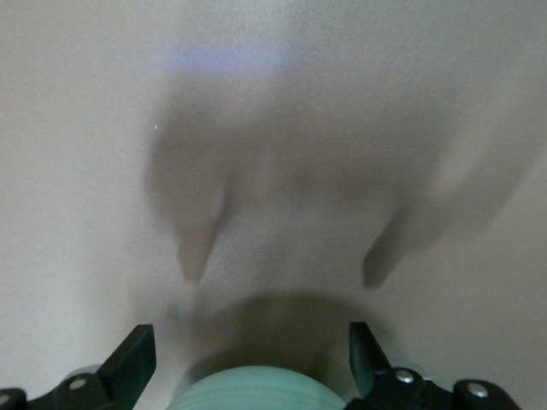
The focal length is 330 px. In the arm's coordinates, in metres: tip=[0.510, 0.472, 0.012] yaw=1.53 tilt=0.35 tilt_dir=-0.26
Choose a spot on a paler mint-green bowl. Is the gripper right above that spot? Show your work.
Paler mint-green bowl: pixel (249, 388)
Where the gripper would land: (255, 314)
Error right in the image ≈ 0.000 m
Error up in the image ≈ -0.021 m
Image right, in the arm's axes = (cos(yaw), sin(yaw)) = (cos(1.53), sin(1.53)) = (0.041, 0.999)
Image up, in the arm's axes = (-sin(yaw), cos(yaw)) = (-0.999, 0.041)
Move = error right * image right + error up * image up = 0.000 * (0.041, 0.999) + (-0.021) * (-0.999, 0.041) = (0.021, -0.001) m
New position = tip + move = (0.510, 0.472) + (0.021, -0.001) = (0.531, 0.471) m
Distance to move = sqrt(0.021^2 + (-0.001)^2) = 0.021 m
Lined up (within 0.02 m)? 0.021 >= 0.02, so no
